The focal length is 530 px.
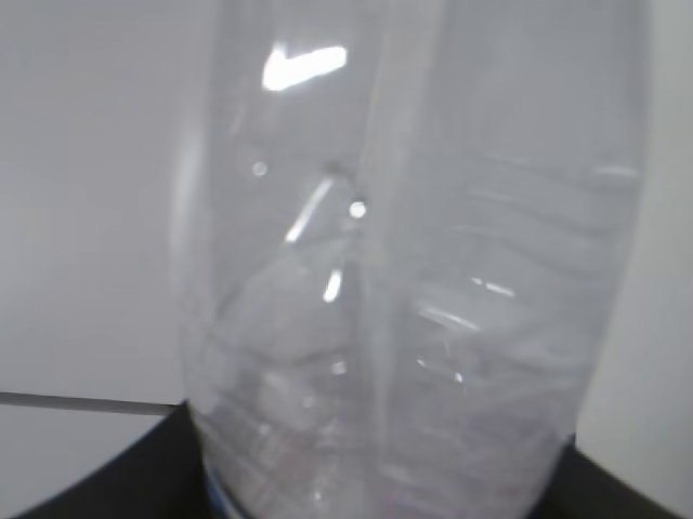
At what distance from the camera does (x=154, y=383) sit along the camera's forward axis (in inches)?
14.10

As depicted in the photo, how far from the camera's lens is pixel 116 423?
0.362 meters

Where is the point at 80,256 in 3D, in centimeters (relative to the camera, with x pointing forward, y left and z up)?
(35.0, 17.6, -0.8)

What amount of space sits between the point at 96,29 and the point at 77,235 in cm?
13.0

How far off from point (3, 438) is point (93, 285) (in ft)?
0.401

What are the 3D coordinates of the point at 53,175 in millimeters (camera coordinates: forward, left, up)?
(345, 191, 44)

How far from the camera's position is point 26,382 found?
14.20 inches

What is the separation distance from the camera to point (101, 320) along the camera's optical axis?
353 mm

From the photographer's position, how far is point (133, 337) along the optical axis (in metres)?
0.357

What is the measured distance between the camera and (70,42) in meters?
0.336

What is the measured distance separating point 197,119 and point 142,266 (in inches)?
3.98

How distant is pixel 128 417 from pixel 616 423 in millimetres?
308

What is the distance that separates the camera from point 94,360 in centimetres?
35.8

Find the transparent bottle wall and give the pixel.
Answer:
[413,282]

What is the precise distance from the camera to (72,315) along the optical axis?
0.354 meters
